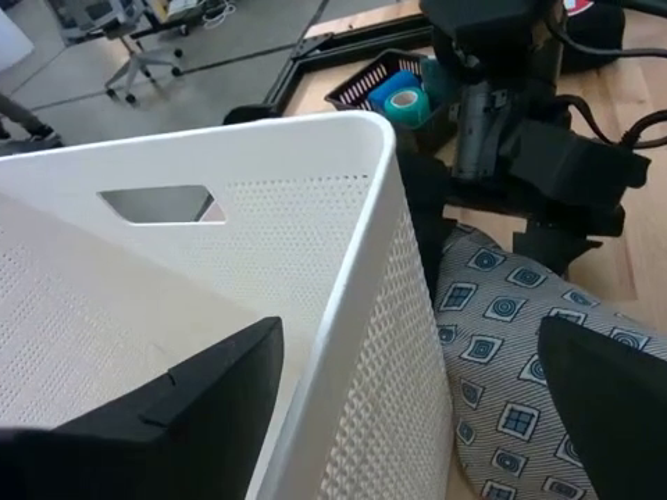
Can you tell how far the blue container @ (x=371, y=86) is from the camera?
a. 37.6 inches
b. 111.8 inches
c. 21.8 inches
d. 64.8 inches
c.
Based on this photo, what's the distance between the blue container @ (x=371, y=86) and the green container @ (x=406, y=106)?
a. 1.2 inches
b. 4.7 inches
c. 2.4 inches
b.
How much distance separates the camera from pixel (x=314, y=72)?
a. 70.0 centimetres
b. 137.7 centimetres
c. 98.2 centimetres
a.
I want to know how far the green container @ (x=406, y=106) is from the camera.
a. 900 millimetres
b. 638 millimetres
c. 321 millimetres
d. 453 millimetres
d.
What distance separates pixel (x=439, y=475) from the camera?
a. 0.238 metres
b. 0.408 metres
a.
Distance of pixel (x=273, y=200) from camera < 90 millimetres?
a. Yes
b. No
b.
